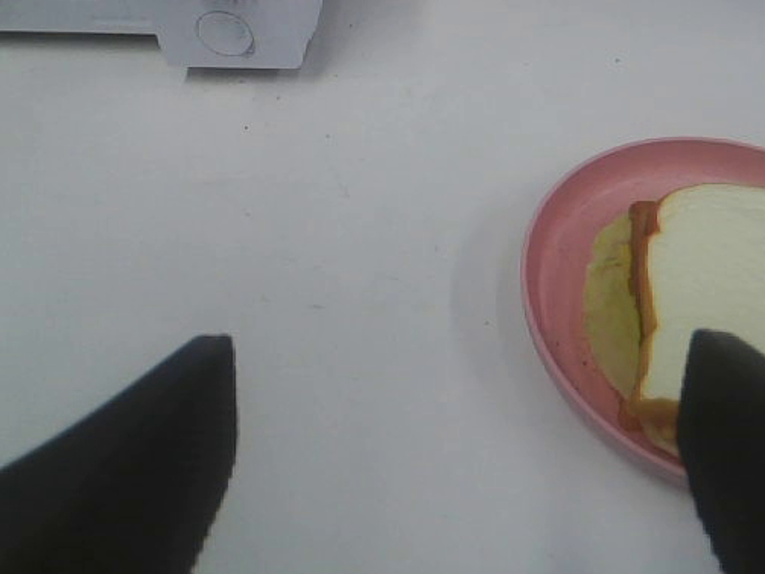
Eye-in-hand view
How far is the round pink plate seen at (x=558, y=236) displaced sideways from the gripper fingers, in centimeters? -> For the fingers to line up with the round pink plate seen at (x=558, y=236), the hand should shift 6.2 centimeters right.
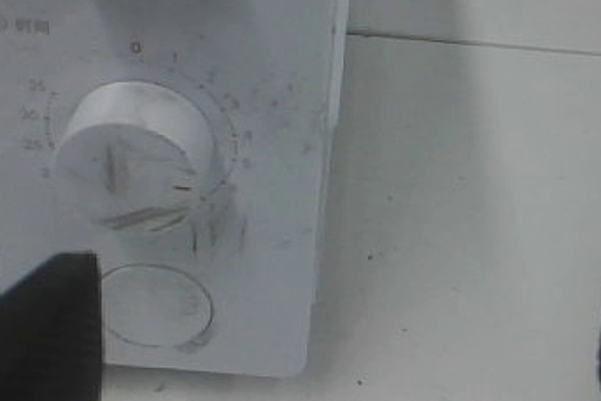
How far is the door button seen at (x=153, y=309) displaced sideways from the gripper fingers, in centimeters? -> For the fingers to line up with the door button seen at (x=153, y=309), the hand should shift 5.7 centimeters left.
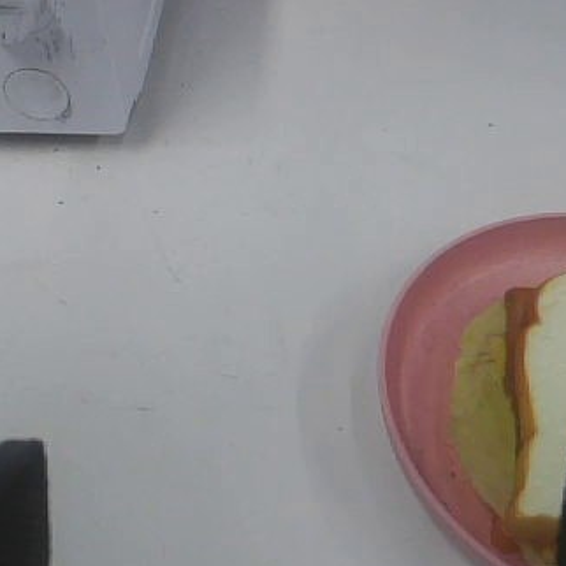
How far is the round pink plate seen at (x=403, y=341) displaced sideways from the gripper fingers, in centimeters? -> For the fingers to line up with the round pink plate seen at (x=403, y=341), the hand should shift 5.2 centimeters right.
